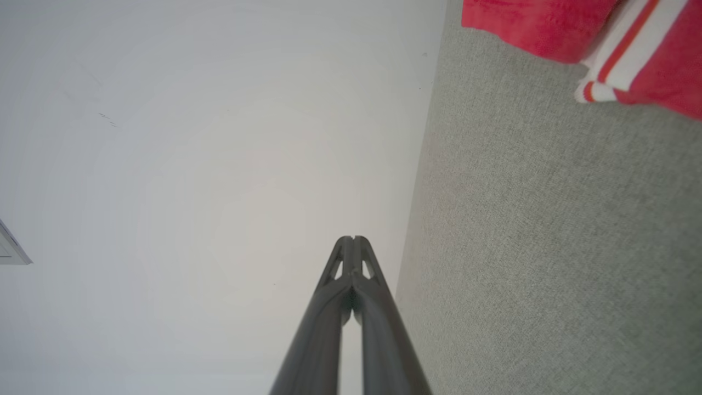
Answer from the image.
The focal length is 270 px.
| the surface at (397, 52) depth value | 21.7 inches. |
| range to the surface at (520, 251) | 6.9 inches. |
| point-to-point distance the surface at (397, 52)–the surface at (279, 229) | 18.5 inches. |
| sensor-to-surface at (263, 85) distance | 20.8 inches. |
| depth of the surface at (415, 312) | 14.9 inches. |
